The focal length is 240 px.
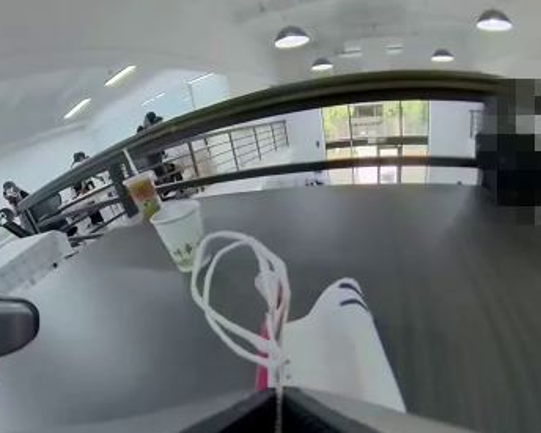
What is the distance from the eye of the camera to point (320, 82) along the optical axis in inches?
25.18

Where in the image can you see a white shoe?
[327, 334]

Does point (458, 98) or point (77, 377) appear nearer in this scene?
point (77, 377)

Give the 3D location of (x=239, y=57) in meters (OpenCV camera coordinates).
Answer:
(-0.714, -3.722, 5.303)

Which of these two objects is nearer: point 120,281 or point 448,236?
point 448,236

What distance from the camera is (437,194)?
1.524ft

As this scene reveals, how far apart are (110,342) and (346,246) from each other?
13.01 inches

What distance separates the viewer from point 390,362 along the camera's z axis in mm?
148

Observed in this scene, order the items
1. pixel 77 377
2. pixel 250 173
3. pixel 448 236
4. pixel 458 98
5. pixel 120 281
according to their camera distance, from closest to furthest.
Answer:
pixel 77 377 → pixel 448 236 → pixel 120 281 → pixel 458 98 → pixel 250 173

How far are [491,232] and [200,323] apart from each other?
43.3 cm

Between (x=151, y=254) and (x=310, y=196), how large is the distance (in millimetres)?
375

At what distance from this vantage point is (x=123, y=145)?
0.938 metres

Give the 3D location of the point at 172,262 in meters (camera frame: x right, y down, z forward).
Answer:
(-0.169, 0.074, 0.388)

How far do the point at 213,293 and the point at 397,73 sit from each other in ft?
2.239

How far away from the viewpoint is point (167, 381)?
0.549 feet

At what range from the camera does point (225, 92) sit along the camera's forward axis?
5.067m

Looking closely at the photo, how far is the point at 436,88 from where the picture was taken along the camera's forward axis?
53.9 centimetres

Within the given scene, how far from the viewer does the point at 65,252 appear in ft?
3.754
